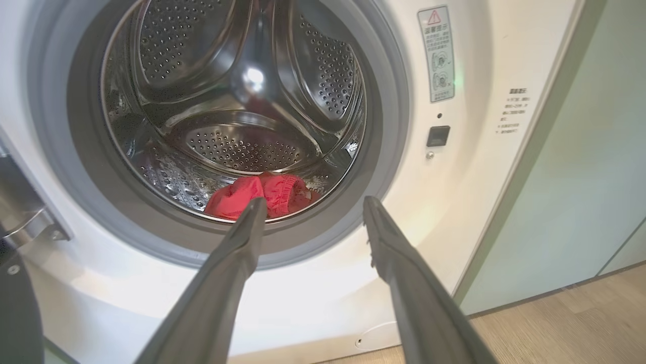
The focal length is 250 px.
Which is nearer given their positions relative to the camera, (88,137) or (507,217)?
(88,137)

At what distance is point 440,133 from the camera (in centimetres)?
25.5

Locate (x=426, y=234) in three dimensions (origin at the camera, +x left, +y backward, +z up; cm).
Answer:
(-13.3, -31.5, -7.7)

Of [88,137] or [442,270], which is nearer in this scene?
[88,137]

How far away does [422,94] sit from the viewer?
23.0 cm

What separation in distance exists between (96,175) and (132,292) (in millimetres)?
163

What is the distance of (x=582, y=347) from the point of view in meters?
0.495

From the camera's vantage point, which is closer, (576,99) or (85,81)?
(85,81)

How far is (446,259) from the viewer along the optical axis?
13.88 inches

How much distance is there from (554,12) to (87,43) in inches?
14.51

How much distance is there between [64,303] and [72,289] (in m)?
0.034

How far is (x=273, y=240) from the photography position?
1.096 ft

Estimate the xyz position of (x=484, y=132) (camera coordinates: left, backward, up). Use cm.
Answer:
(-16.3, -24.4, 4.2)

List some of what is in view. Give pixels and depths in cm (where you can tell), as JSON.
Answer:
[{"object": "door hinge", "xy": [25, 217]}, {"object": "clothes", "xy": [279, 194], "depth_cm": 42.3}]

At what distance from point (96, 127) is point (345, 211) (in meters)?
0.268

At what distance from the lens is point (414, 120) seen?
0.244m

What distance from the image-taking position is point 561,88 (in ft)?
0.798

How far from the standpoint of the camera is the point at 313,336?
41.4 cm
